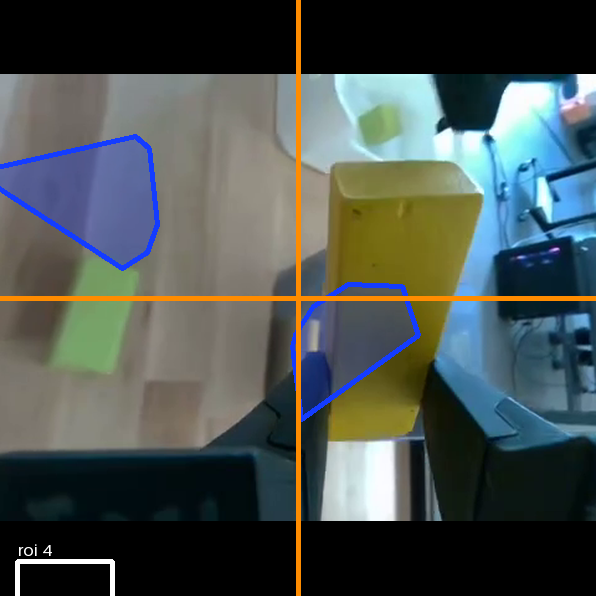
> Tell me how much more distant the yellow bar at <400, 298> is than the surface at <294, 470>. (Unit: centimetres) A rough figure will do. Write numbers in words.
three centimetres
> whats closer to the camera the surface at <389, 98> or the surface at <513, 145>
the surface at <389, 98>
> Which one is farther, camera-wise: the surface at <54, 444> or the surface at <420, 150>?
the surface at <420, 150>
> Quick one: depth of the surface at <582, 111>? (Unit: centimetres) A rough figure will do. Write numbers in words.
three hundred ninety-five centimetres
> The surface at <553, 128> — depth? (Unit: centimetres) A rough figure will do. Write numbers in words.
four hundred five centimetres
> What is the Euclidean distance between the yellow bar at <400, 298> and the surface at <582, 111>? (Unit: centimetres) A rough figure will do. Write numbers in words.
five hundred twenty-six centimetres
